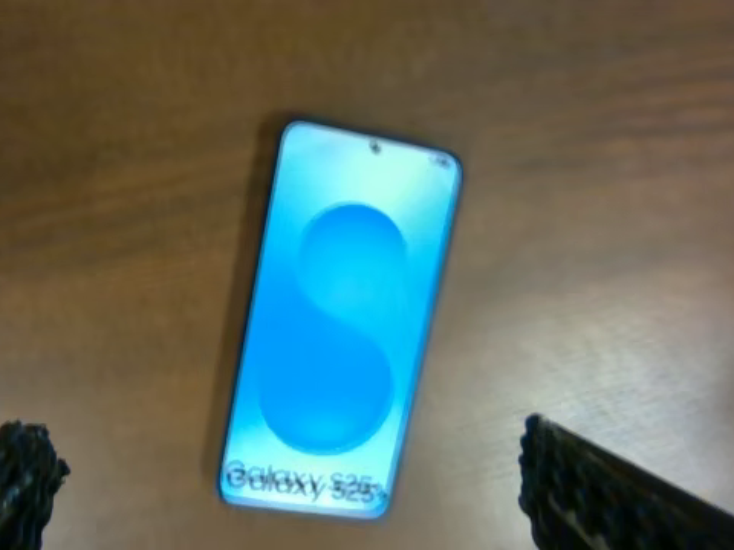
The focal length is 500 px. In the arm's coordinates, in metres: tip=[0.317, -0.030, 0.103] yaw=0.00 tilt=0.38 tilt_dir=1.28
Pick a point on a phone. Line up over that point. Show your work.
Phone: pixel (364, 188)
Spot straight below the gripper: (261, 335)
Gap right in the image ≈ 0.041 m
Gap up in the image ≈ 0.059 m
Image right, in the arm's axes = (cos(yaw), sin(yaw)) = (cos(0.00), sin(0.00)) = (1.000, 0.000)
Image up, in the arm's axes = (-sin(yaw), cos(yaw)) = (0.000, 1.000)
Move = gap right * image right + gap up * image up = 0.041 * (1.000, 0.000) + 0.059 * (0.000, 1.000) = (0.041, 0.059) m
Goal = tip + move = (0.317, -0.030) + (0.041, 0.059) = (0.358, 0.029) m
Length of the move = sqrt(0.041^2 + 0.059^2) = 0.072 m
Lined up before moving (within 0.02 m)? 0.072 >= 0.02, so no
